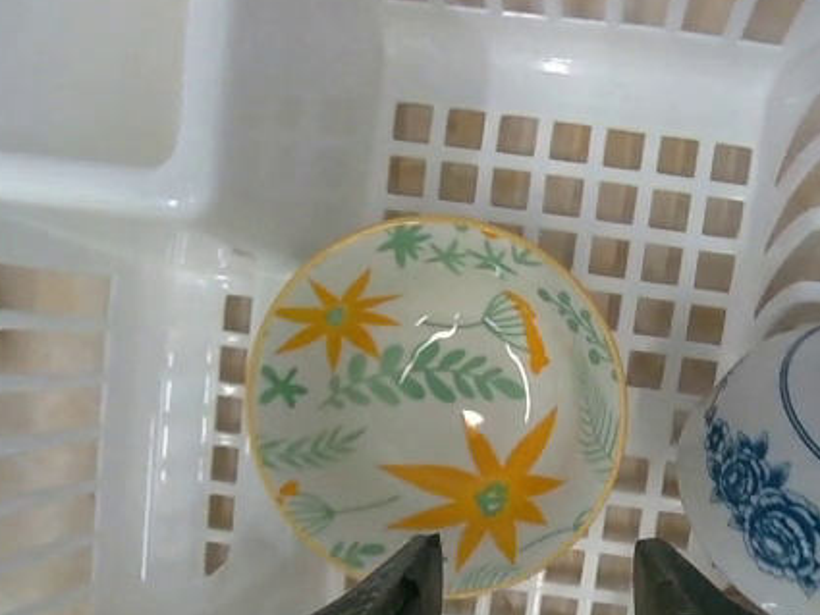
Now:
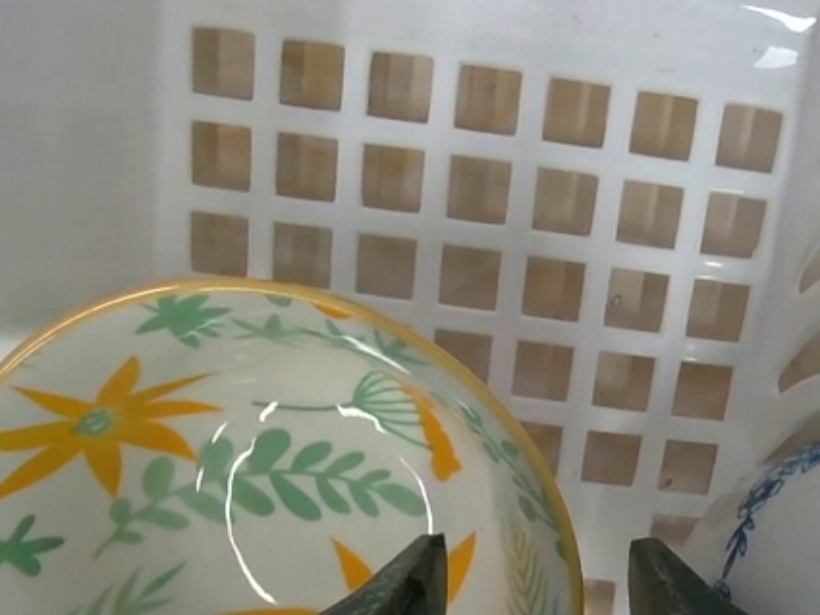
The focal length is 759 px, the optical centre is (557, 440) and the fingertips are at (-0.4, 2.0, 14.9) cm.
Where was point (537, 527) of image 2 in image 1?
[600, 367]
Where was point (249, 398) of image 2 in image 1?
[417, 317]
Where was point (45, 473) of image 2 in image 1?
[306, 342]
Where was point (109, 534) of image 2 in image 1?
[327, 397]
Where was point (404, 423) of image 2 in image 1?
[514, 334]
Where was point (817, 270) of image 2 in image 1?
[773, 238]
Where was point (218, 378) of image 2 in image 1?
[403, 300]
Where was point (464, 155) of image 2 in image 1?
[554, 175]
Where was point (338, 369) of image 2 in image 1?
[476, 296]
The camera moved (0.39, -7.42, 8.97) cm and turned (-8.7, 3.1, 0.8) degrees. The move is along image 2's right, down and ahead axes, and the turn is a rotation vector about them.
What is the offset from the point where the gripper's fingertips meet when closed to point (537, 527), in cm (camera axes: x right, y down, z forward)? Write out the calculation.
Match in image 1: (600, 367)
Lens distortion: small
Corrected for the turn = (600, 367) rotated by (8.7, -3.1, -0.8) degrees = (558, 248)
Disparity in y = 248 - 527 = -279 px
Pixels from centre = 248 - 440 = -192 px
Depth = (focal length * move down - pixels from centre * move ahead) / disparity = (759 * (-7.42) - (-192) * 8.97) / (-279) = (-5631.78 - (-1722.24)) / (-279) = -3909.54 / (-279) = 14.0 cm
Right of the camera = (x - centre x) * depth / focal length = (537 - 557) * 14.0 / 759 = -0.4 cm
Down from the camera = (y - centre y) * depth / focal length = (527 - 440) * 14.0 / 759 = 1.6 cm
Offset = (right, down, depth) - fingertips = (-0.4, 1.6, 14.0) - (-0.4, 2.0, 14.9) = (0.0, -0.4, -0.9) cm
Between the fingers? yes
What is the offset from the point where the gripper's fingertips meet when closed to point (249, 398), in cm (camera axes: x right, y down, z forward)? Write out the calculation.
Match in image 1: (417, 317)
Lens distortion: small
Corrected for the turn = (417, 317) rotated by (8.7, -3.1, -0.8) degrees = (365, 195)
Disparity in y = 195 - 398 = -203 px
Pixels from centre = 195 - 440 = -245 px
Depth = (focal length * move down - pixels from centre * move ahead) / disparity = (759 * (-7.42) - (-245) * 8.97) / (-203) = (-5631.78 - (-2197.65)) / (-203) = -3434.13 / (-203) = 16.9 cm
Right of the camera = (x - centre x) * depth / focal length = (249 - 557) * 16.9 / 759 = -6.9 cm
Down from the camera = (y - centre y) * depth / focal length = (398 - 440) * 16.9 / 759 = -0.9 cm
Offset = (right, down, depth) - fingertips = (-6.9, -0.9, 16.9) - (-0.4, 2.0, 14.9) = (-6.5, -2.9, 2.0) cm
Between the fingers? no
